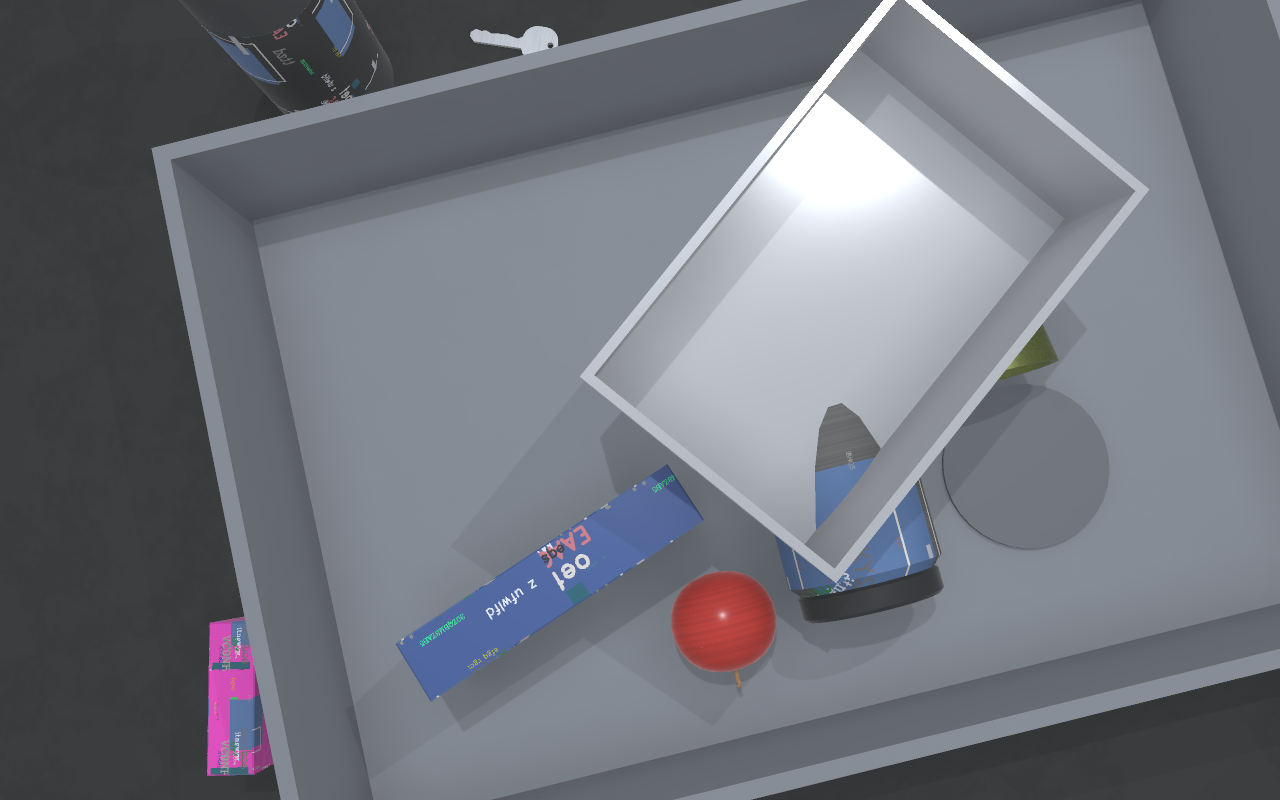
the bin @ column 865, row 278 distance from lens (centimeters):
60.4
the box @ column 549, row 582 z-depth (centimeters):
58.6
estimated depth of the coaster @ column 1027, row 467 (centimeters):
67.8
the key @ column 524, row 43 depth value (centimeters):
72.5
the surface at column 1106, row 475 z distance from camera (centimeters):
67.6
